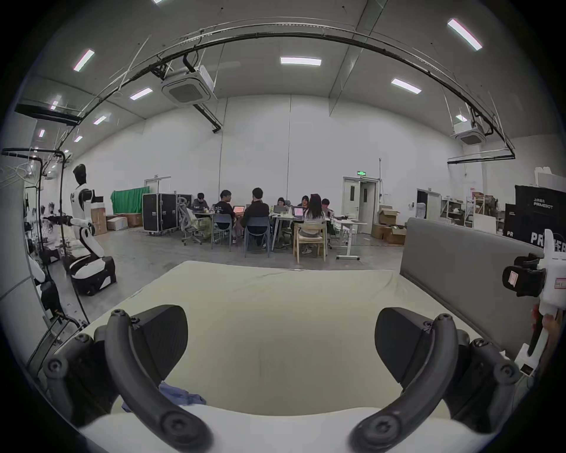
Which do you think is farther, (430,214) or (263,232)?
(430,214)

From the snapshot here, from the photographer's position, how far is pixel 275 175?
232.83 inches

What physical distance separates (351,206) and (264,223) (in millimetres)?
4292

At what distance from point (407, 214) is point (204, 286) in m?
7.85

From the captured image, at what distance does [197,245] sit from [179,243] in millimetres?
616

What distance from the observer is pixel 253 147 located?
5.76 metres

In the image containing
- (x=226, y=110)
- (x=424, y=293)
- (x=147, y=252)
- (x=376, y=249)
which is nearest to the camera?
(x=424, y=293)

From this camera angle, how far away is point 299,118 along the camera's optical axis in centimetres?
554.7

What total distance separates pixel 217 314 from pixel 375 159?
7.12m

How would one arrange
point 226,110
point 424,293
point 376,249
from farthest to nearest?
point 226,110, point 376,249, point 424,293

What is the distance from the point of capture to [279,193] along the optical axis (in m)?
6.01

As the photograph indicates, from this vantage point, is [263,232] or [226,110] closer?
[263,232]

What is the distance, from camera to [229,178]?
234.72 inches

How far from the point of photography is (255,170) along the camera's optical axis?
5894 millimetres

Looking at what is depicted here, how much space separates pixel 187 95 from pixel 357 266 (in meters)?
4.85

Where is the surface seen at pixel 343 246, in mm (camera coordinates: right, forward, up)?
(1633, 4333, -512)

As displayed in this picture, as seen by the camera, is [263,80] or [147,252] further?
[263,80]

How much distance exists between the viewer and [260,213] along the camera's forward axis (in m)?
3.09

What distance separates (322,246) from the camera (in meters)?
3.53

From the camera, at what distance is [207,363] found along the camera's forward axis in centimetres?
44.4

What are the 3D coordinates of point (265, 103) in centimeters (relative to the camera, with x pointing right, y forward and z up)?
(-69.0, 545.9, 492.1)

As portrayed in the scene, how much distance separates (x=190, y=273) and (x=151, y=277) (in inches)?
55.41

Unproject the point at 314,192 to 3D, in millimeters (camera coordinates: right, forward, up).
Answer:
(1130, 5975, 1291)
